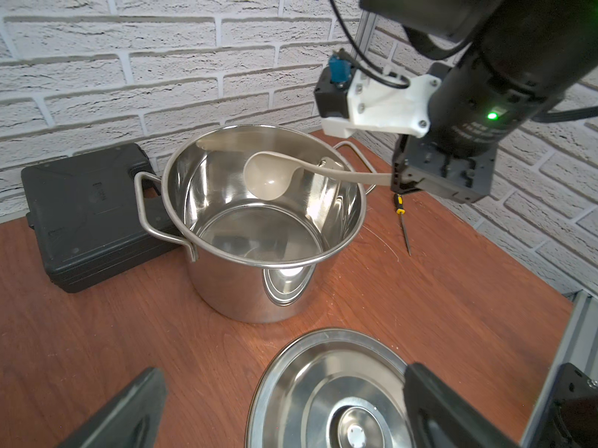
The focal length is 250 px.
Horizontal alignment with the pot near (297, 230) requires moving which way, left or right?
right
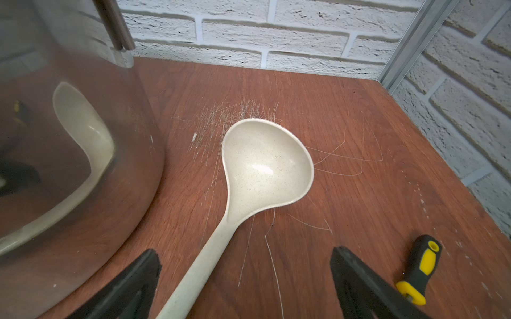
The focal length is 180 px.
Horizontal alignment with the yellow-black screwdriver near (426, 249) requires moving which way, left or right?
right
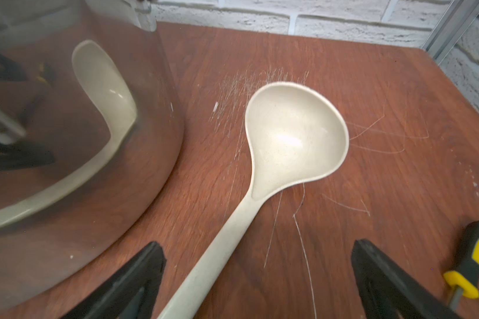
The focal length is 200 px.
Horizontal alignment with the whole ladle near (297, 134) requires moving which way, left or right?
right
